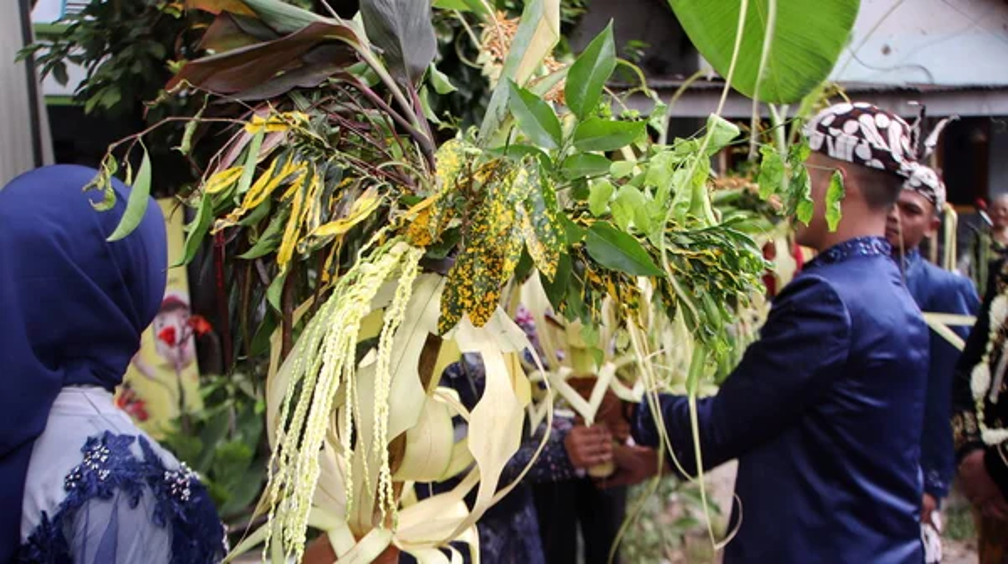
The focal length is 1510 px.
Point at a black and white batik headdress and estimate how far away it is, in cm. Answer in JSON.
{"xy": [879, 145], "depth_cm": 299.0}
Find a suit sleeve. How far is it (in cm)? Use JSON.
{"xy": [761, 380], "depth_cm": 294.4}
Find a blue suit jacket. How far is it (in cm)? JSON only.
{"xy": [943, 365], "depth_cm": 413.2}
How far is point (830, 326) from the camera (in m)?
2.903
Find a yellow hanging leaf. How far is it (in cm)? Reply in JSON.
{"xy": [293, 225], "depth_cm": 201.7}
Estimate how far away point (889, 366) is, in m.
2.926
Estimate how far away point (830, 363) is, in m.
2.892
